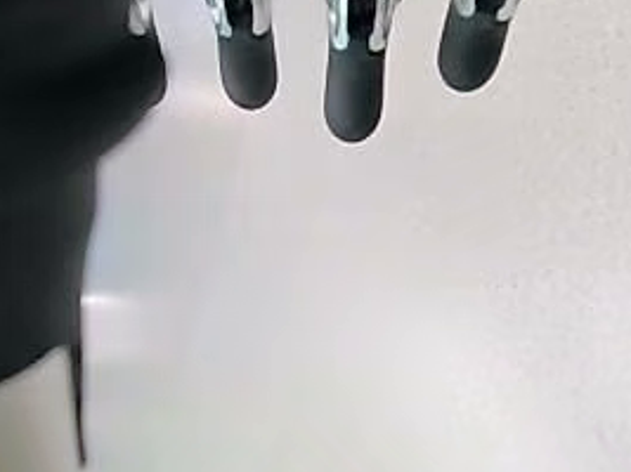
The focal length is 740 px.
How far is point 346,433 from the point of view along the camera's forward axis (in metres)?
0.88

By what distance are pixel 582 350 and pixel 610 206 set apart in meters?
0.12

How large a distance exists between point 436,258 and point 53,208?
2.119 ft

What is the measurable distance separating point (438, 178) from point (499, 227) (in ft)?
0.32

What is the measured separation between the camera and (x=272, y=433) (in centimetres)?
102.3

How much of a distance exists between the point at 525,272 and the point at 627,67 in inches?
7.15

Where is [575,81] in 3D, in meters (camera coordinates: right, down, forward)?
(0.209, -0.124, 0.631)

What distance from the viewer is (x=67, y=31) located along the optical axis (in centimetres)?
12.2

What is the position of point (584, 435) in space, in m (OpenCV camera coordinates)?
(0.212, 0.159, 0.606)

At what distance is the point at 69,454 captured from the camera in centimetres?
17.9

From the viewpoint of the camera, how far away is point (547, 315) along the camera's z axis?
643 mm

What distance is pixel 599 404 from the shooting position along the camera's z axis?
59.7cm

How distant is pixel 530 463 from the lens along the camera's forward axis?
0.65 meters

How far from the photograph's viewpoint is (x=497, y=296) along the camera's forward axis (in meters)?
0.69

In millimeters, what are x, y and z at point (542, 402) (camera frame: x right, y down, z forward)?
(189, 140, 639)

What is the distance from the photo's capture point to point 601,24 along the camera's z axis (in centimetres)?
61.4
